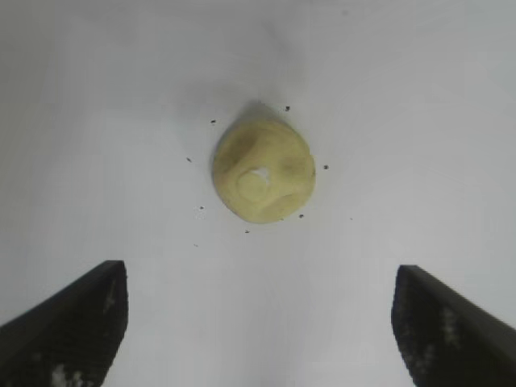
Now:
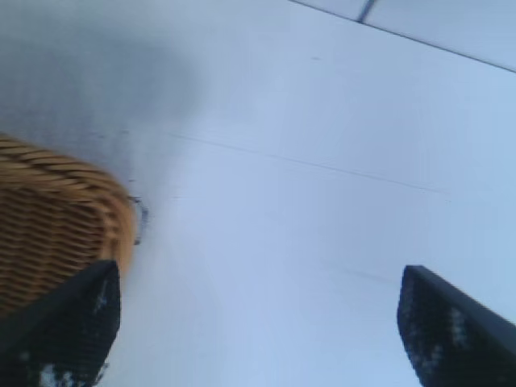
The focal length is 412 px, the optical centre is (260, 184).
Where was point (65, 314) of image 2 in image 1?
on the gripper
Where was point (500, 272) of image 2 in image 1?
out of view
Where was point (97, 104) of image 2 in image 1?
out of view
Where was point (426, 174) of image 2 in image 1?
out of view
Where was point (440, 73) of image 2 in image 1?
out of view
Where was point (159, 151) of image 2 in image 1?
out of view
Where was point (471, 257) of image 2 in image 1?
out of view
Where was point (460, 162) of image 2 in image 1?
out of view
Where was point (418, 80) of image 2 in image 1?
out of view
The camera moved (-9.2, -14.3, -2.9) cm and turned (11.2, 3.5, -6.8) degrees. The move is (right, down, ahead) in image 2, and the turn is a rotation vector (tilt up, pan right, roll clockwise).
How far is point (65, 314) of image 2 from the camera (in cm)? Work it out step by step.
Match in image 1: it moves with the camera, so can't triangulate
Estimated depth ≈ 9.0 cm
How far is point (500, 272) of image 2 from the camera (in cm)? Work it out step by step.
Match in image 1: out of view, so can't triangulate
Estimated depth ≈ 29.3 cm
